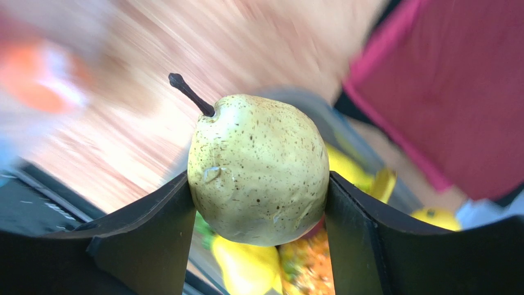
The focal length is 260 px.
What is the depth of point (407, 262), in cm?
6.1
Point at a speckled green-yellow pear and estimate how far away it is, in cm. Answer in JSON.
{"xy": [258, 166], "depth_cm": 11.7}
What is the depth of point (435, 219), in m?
0.27
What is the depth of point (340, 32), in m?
0.34
